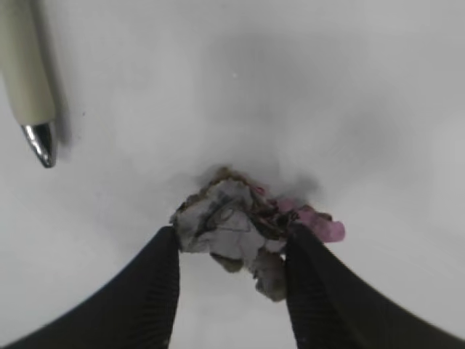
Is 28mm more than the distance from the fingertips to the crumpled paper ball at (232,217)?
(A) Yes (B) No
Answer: A
